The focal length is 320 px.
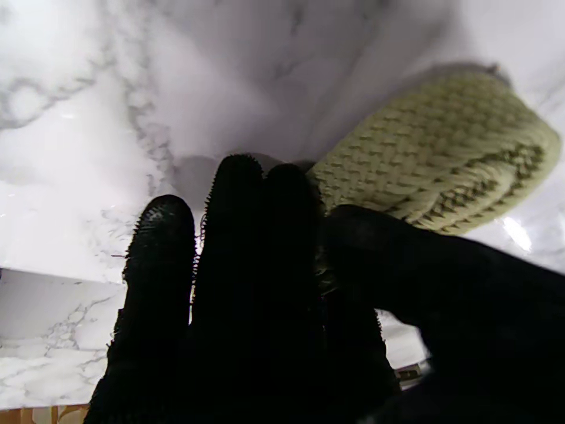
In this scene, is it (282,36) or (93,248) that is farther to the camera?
(93,248)

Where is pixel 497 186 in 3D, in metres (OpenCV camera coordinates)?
(0.070, -0.008, 0.105)

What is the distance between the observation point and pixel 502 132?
91mm

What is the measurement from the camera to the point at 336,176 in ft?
0.340

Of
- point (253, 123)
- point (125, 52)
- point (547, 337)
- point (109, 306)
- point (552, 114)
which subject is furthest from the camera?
point (109, 306)

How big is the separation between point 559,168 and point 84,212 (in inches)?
9.19

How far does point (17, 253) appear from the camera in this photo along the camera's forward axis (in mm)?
141

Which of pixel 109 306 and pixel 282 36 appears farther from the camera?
pixel 109 306

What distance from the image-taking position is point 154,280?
0.096m

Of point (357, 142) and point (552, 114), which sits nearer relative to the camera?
point (357, 142)

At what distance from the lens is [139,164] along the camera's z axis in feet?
0.375

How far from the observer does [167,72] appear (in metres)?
0.089

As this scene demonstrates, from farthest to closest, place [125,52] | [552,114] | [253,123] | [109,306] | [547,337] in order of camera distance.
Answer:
[109,306]
[552,114]
[253,123]
[125,52]
[547,337]

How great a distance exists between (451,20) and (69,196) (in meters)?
0.140

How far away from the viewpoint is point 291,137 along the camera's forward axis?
0.385 ft

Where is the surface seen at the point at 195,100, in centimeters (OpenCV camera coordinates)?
(-2.7, -3.4, 9.8)

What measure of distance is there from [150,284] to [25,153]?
0.193 ft

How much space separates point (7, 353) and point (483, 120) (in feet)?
1.079

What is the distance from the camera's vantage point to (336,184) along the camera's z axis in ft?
0.340

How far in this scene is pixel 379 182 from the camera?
0.098 m

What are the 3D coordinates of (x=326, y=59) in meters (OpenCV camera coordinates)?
(0.013, -0.045, 0.095)

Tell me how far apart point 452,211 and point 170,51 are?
104 mm

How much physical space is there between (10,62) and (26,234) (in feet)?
0.265
